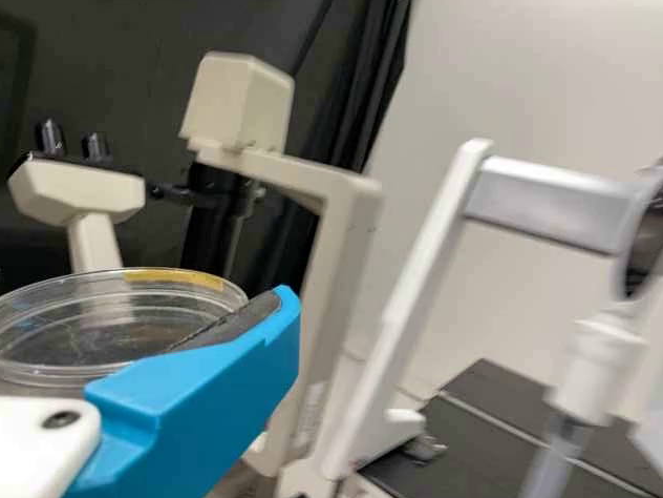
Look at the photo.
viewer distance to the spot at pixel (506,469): 41 cm
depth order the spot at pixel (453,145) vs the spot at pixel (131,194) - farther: the spot at pixel (453,145)
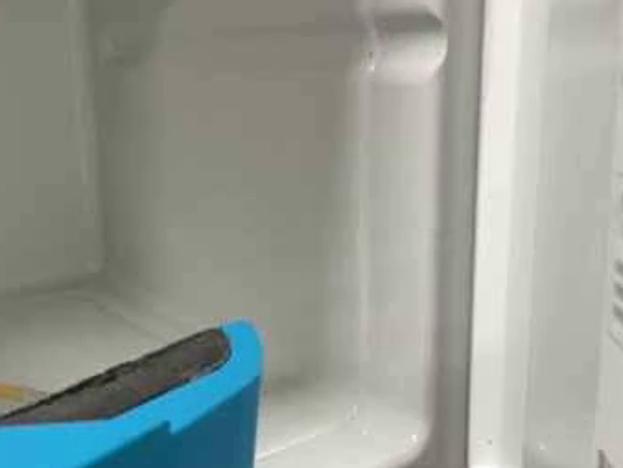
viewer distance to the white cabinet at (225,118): 34 cm
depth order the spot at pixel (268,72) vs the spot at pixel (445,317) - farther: the spot at pixel (268,72)
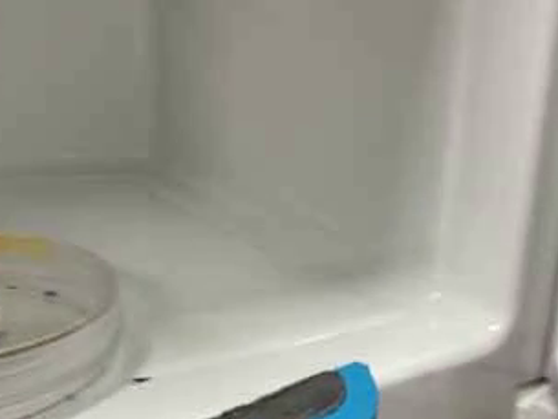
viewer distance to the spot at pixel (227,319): 26 cm
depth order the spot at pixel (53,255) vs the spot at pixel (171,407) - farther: the spot at pixel (53,255)
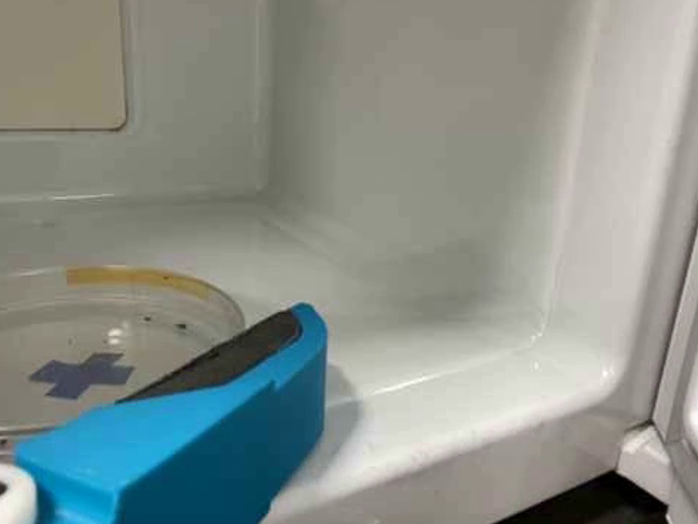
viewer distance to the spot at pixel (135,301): 23 cm
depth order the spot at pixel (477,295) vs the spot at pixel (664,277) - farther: the spot at pixel (477,295)
